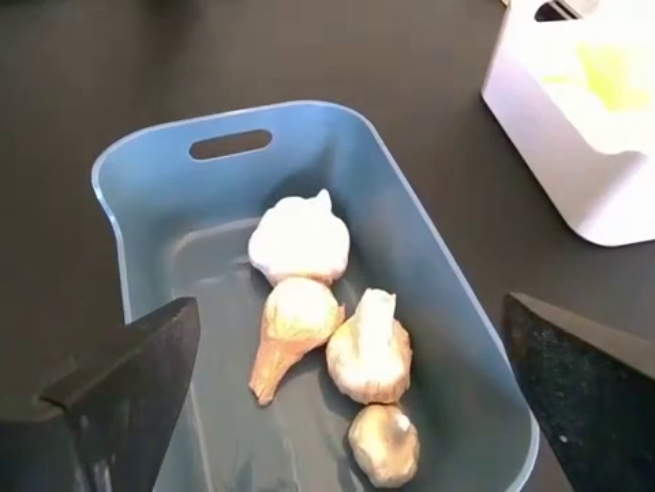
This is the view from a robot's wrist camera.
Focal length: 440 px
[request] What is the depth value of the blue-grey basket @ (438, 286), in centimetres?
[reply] 20.3
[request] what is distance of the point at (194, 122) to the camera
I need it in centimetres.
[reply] 23.0
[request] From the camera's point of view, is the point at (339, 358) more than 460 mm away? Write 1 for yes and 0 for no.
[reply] 0
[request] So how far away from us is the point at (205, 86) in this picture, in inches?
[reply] 14.7
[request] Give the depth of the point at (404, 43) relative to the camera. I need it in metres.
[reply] 0.436
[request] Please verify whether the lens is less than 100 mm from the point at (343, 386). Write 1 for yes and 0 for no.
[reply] 0
